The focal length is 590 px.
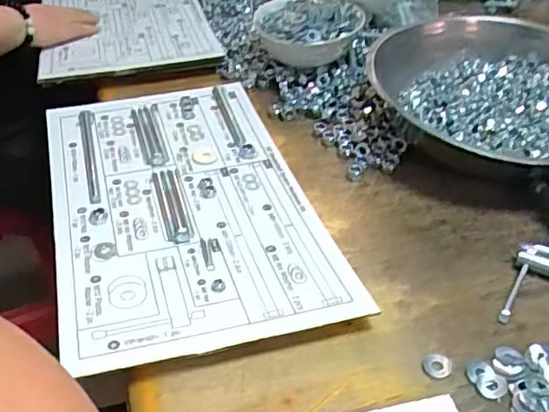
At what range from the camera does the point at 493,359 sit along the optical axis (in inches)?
17.55

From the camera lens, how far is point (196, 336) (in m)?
0.437

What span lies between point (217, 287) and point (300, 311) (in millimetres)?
71

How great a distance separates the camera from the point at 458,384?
43.2 cm

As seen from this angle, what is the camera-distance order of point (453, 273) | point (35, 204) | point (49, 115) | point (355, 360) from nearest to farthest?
point (355, 360)
point (453, 273)
point (49, 115)
point (35, 204)

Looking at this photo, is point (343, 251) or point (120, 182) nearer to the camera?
point (343, 251)

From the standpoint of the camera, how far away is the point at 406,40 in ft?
2.250

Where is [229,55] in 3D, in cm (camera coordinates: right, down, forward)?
(-6.1, -20.0, 79.2)

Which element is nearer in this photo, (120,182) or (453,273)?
(453,273)

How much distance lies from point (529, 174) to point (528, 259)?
11.0cm

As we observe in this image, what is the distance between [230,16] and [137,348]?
63.7cm

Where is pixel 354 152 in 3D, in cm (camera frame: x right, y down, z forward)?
(8.1, -5.6, 63.5)

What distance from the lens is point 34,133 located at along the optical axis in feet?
2.678

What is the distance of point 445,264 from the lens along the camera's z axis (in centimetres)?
52.3

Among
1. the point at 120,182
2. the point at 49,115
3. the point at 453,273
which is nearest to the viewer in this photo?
the point at 453,273

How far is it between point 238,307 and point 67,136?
32.6 centimetres

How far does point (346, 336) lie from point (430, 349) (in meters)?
0.061

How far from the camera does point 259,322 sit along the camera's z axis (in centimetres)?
44.7

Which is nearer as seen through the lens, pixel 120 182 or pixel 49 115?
pixel 120 182

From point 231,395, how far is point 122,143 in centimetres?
33.9

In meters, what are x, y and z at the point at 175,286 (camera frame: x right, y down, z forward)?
(-0.082, 0.067, 0.482)

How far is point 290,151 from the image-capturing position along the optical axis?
25.66 inches

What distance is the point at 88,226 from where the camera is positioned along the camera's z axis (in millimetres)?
541
